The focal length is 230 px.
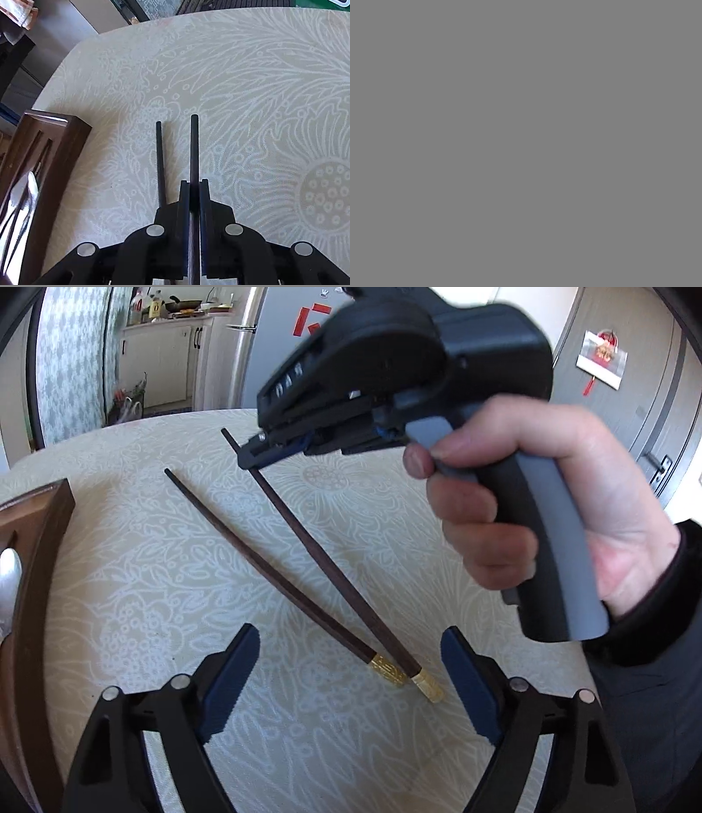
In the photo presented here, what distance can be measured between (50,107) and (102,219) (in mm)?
247

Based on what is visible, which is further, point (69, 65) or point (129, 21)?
point (129, 21)

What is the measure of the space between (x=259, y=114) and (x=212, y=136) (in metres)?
0.042

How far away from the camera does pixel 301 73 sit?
161mm

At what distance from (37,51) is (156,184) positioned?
1.037 meters

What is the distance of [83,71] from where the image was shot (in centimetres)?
33.9

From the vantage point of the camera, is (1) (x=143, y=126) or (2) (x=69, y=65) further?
(2) (x=69, y=65)

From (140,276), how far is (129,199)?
0.133 metres

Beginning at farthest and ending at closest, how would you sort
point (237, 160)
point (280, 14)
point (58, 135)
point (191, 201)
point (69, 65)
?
point (69, 65) → point (58, 135) → point (280, 14) → point (237, 160) → point (191, 201)

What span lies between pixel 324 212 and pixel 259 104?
0.318 feet

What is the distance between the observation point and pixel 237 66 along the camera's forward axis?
0.196 meters

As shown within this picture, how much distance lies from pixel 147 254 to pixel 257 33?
22.2cm

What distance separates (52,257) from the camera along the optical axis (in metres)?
0.206

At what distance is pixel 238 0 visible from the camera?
1137 millimetres

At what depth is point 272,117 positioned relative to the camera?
0.159 m

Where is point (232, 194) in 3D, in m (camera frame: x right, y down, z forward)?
(0.040, 0.037, 0.151)

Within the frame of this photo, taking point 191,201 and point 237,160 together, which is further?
point 237,160

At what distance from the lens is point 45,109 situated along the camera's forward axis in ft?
1.156

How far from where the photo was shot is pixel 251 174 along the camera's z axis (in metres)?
0.150

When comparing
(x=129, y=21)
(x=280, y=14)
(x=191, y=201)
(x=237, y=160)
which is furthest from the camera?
(x=129, y=21)

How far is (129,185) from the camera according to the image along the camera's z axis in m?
0.195

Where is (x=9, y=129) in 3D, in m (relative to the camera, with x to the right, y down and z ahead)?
(-0.986, -0.053, 1.061)

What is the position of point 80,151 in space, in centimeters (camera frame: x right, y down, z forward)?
(-11.1, 1.1, 24.8)
